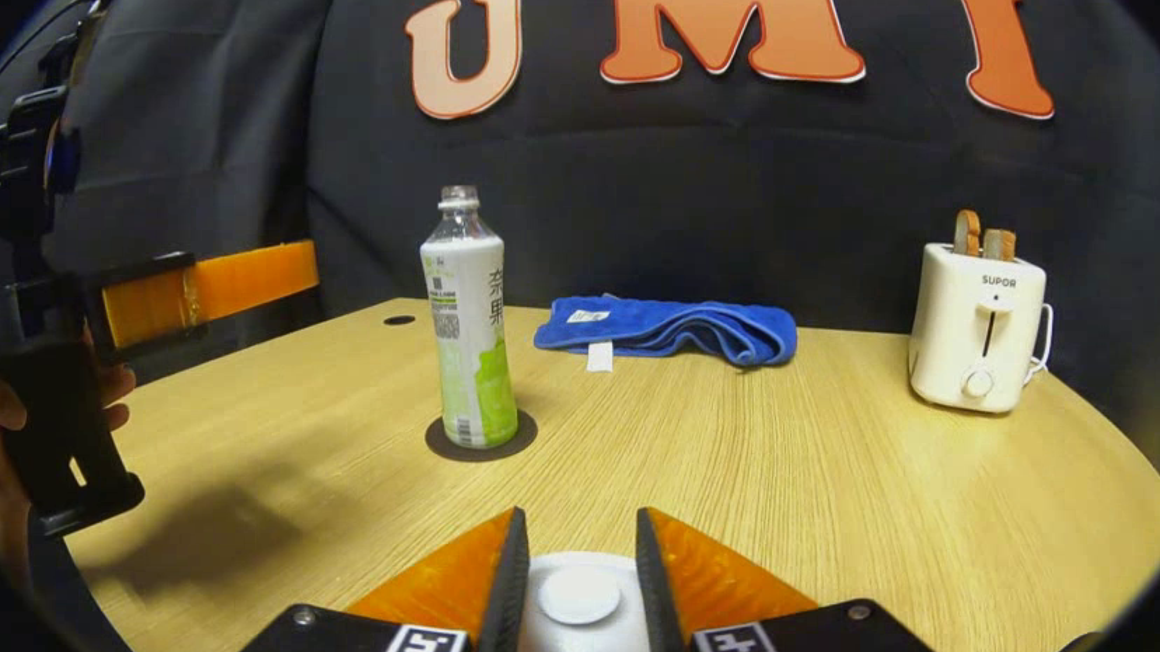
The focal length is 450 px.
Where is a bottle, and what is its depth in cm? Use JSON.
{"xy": [463, 250], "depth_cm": 27.2}
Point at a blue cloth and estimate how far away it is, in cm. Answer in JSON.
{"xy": [743, 334], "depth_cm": 43.3}
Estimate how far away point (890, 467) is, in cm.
22.7
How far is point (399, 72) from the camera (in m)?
0.648
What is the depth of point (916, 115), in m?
0.329
